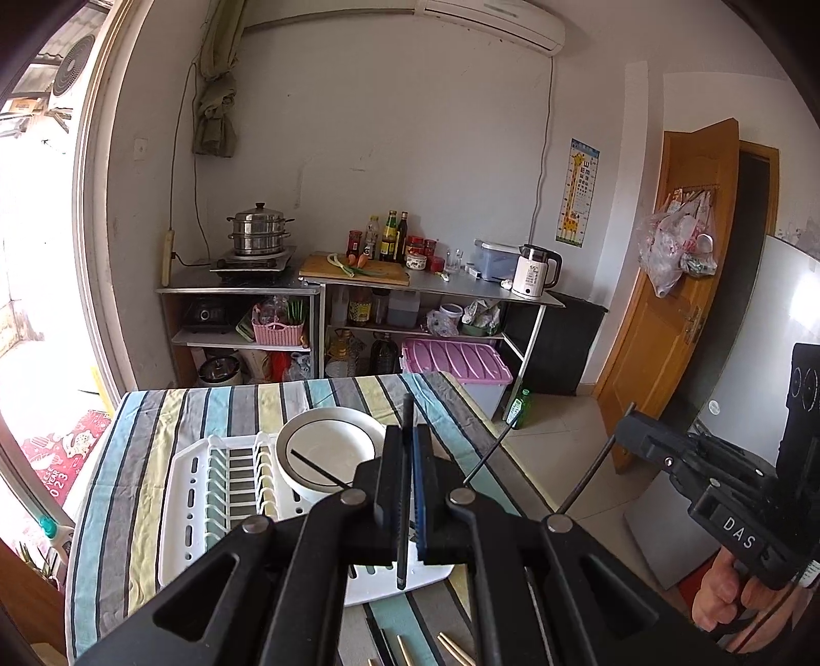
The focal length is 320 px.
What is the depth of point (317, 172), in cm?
134.5
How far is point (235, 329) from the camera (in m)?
1.267
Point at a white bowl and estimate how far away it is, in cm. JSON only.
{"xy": [328, 445], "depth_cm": 41.2}
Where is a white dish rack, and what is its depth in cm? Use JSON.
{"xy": [204, 487], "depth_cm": 35.5}
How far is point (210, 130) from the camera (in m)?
1.016
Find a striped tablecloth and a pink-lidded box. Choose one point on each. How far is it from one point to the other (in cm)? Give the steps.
Striped tablecloth: pixel (153, 435), depth: about 40.9 cm
Pink-lidded box: pixel (456, 363), depth: about 155.1 cm
Gap in the image plane: about 70.1 cm
Depth gap = 155.1 - 40.9 = 114.2 cm
Straight-line distance = sqrt(gap in the image plane^2 + depth gap^2) = sqrt(70.1^2 + 114.2^2) = 134.0 cm
